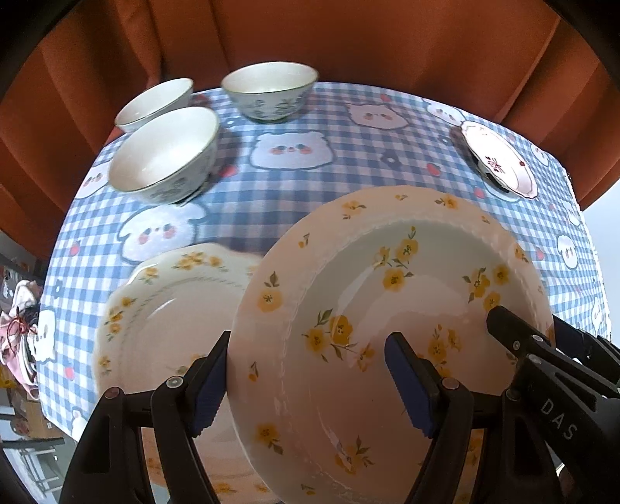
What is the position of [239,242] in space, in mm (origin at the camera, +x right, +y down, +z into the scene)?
(-69, -27, 216)

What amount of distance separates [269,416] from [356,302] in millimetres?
70

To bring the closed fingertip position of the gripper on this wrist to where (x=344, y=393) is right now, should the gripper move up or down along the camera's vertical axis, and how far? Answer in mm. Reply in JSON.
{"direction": "down", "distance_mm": 27}

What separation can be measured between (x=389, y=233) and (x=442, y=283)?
0.049 m

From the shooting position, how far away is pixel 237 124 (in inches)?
11.21

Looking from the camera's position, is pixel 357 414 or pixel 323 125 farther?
pixel 323 125

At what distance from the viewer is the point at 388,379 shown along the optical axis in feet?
0.380

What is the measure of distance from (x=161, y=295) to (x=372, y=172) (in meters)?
0.260

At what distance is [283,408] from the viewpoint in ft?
0.279

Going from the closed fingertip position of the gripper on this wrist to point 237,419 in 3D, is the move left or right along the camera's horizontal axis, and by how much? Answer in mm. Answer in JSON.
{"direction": "left", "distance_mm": 31}

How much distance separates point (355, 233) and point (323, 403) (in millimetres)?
84

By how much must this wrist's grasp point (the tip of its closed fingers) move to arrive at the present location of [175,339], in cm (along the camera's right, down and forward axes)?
(-11.5, 2.2, 4.1)

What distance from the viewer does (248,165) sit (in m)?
0.254

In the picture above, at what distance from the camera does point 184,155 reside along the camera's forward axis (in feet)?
0.713

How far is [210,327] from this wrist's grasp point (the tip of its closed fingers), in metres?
0.094

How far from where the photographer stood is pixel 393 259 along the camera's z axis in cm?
12.4

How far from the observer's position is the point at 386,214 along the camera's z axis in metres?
0.115

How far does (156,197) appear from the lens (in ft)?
0.560

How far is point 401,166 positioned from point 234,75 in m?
0.265

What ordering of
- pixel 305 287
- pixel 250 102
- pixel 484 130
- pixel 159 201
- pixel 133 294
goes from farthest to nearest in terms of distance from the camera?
pixel 484 130
pixel 250 102
pixel 159 201
pixel 133 294
pixel 305 287

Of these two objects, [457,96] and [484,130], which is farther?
[457,96]

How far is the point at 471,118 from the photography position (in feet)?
1.132

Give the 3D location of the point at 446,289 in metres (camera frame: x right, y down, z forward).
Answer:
(0.082, 0.011, 0.129)

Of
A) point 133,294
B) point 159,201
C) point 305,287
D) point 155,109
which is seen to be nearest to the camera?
point 305,287

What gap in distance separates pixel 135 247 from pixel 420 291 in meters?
0.272

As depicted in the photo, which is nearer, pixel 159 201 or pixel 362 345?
pixel 362 345

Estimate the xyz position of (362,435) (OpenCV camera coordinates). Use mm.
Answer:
(26, 86, 101)
